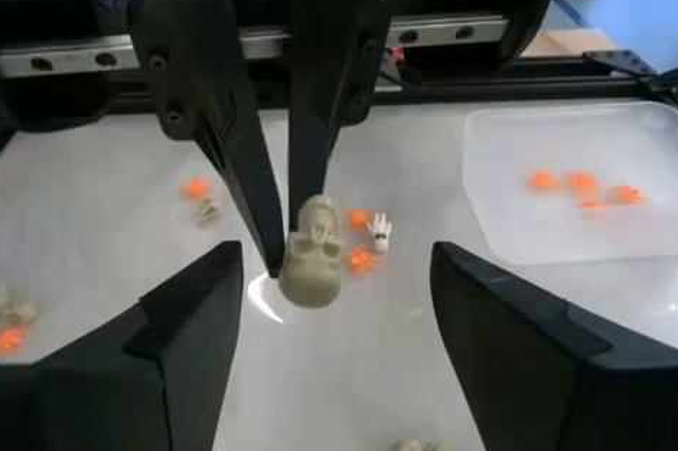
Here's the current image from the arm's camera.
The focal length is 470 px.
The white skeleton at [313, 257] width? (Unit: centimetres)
1.4 cm wide.
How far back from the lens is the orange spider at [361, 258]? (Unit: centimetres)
Around 37.4 cm.
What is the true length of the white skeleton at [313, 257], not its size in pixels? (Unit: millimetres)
27 mm or so.
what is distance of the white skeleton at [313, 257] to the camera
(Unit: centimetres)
Close to 10.5 cm.
